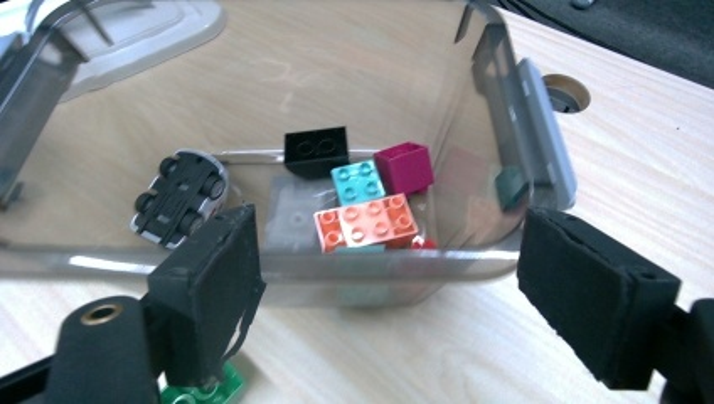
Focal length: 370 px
| point 527,177 or point 475,162 in front | point 527,177 |
| viewer distance to point 86,147 (millimetres) | 312 |
| further back: point 482,113 or point 502,255 | point 482,113 |
| distance camera to point 341,229 (millimetres) | 241 |
| point 482,108 distance from viewpoint (millimetres) | 183 |
